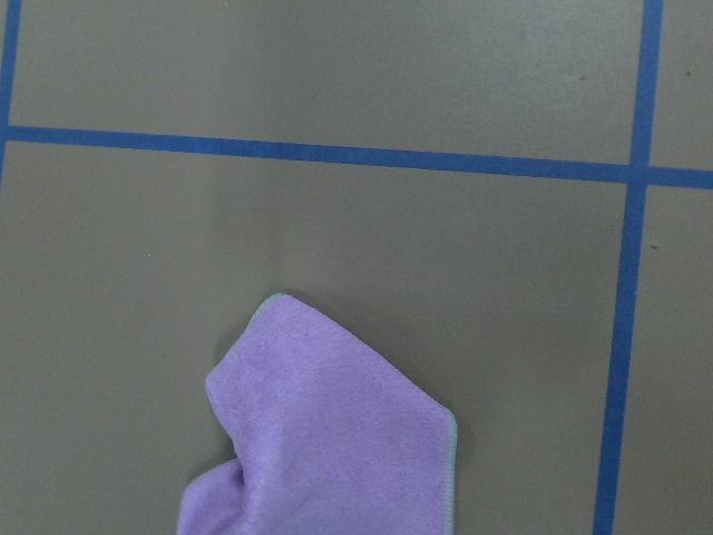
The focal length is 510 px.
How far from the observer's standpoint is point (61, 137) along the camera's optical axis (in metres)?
0.324

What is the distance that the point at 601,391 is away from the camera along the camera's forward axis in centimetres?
27.4

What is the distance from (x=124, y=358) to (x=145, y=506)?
9.0cm

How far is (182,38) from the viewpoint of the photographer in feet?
1.031

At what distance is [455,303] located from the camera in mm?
286

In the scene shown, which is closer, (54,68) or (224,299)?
(224,299)

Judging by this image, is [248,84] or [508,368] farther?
[248,84]

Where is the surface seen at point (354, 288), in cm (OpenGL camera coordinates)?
(-0.2, -1.3, -29.4)

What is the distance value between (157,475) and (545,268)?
0.839 feet

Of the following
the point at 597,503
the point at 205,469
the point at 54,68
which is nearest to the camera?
the point at 597,503

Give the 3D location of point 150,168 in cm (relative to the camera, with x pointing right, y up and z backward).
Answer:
(-12.6, 5.9, -31.4)

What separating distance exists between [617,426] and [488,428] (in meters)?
0.067

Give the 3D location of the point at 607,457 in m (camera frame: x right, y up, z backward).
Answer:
(0.132, -0.102, -0.273)

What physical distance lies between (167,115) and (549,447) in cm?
29.2

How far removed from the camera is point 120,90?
1.046 feet

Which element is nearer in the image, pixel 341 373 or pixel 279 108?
pixel 341 373

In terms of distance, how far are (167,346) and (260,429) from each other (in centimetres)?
8.1

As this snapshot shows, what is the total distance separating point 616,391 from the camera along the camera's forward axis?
0.897ft

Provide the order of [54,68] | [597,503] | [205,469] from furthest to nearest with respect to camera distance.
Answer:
[54,68]
[205,469]
[597,503]

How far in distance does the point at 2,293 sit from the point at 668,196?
398 millimetres

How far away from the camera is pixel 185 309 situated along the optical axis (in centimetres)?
30.9

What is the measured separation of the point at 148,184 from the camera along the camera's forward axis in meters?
0.314

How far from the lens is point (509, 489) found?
10.98 inches
